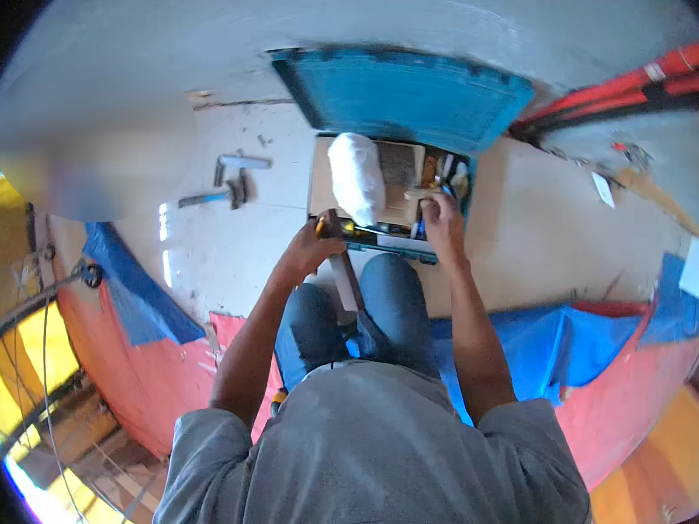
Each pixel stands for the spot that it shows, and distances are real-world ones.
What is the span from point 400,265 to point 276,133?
1.735 ft

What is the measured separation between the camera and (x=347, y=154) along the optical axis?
546 millimetres

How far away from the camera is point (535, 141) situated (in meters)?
0.586

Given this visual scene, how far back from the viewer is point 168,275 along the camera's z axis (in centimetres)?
92.7

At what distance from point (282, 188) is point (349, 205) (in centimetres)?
26.4

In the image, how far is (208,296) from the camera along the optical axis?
92.0 centimetres

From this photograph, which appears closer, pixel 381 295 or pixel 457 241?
pixel 457 241

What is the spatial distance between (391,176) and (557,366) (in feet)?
2.920

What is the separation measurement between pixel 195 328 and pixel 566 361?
1.509m

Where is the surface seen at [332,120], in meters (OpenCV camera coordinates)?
(-0.043, -0.325, 0.557)

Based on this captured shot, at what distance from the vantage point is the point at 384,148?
0.593 metres

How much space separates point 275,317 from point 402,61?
1.462 feet

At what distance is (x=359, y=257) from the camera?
694mm

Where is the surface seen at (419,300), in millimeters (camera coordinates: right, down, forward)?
(173, 95, 647)

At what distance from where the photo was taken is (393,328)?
590 millimetres

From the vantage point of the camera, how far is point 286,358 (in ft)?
1.952

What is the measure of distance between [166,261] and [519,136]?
1322 mm

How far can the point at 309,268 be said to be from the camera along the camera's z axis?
0.428 meters

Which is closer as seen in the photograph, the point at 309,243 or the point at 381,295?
the point at 309,243

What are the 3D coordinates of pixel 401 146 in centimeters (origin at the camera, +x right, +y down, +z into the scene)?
(12.1, -27.7, 59.7)

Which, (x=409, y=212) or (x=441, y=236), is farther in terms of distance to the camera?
(x=409, y=212)
